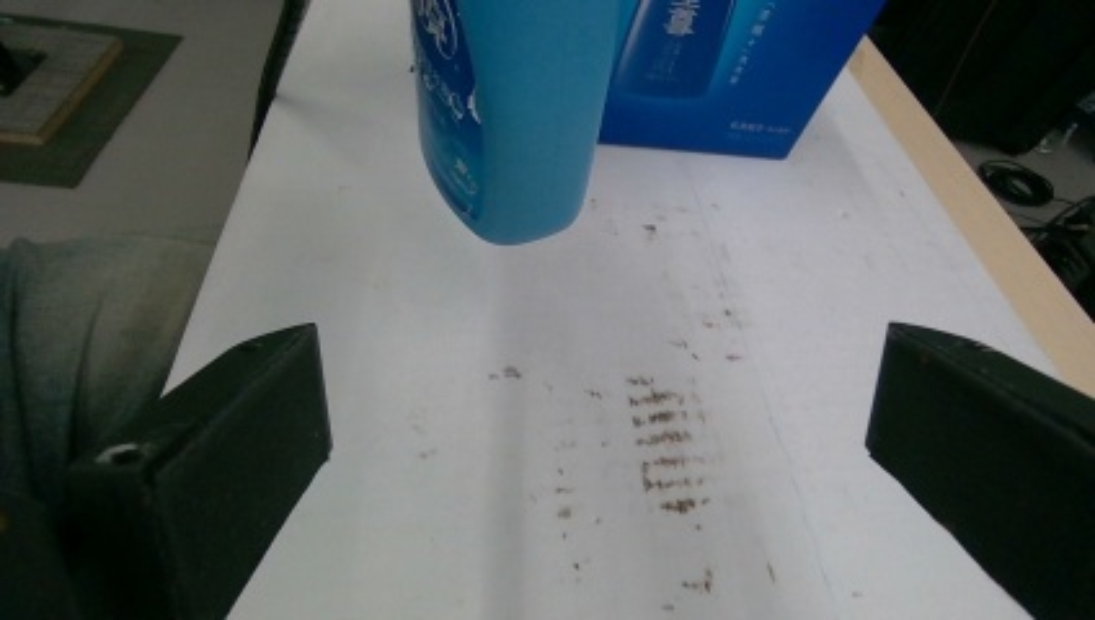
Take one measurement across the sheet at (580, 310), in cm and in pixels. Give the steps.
True size ~ 56.4 cm
Opposite edges: (194, 310), (1078, 310)
Apparent size = 1078 - 194 = 884 px
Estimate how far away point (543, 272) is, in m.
0.333
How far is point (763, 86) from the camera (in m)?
0.382
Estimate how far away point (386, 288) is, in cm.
31.1
